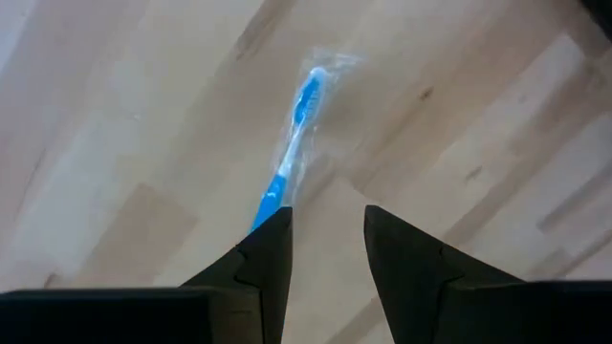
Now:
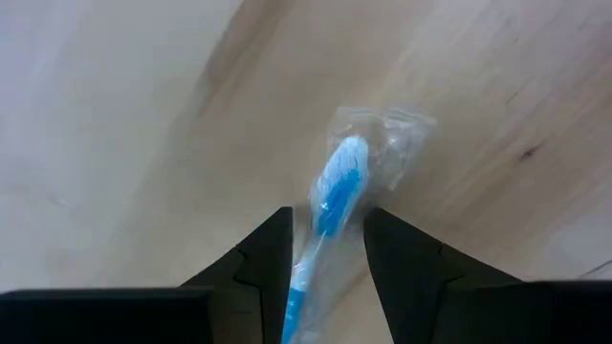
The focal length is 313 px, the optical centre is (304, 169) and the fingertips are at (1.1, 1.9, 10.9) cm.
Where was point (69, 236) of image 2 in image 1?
[135, 143]
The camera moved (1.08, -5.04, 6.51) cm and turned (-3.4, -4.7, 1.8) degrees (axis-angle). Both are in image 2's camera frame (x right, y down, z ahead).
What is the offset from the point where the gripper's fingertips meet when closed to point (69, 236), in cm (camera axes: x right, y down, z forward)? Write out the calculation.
In image 1: (135, 143)
Lens distortion: small
Without the rotation = (135, 143) rotated by (3.4, 4.7, -1.8) degrees = (165, 130)
Shift in y = 130 − 236 = -106 px
Pixels from centre = 130 − 169 = -39 px
Depth = (focal length × move down − pixels from centre × move ahead) ÷ shift = (313 × (-5.04) − (-39) × 6.51) ÷ (-106) = (-1577.52 − (-253.89)) ÷ (-106) = -1323.63 ÷ (-106) = 12.5 cm
Right of the camera = (x − centre x) × depth ÷ focal length = (69 − 304) × 12.5 ÷ 313 = -9.4 cm
Down from the camera = (y − centre y) × depth ÷ focal length = (236 − 169) × 12.5 ÷ 313 = 2.7 cm
From the fingertips = (right, down, depth) − fingertips = (-9.4, 2.7, 12.5) − (1.1, 1.9, 10.9) = (-10.5, 0.8, 1.6) cm
Is that point where the fingertips would close? no
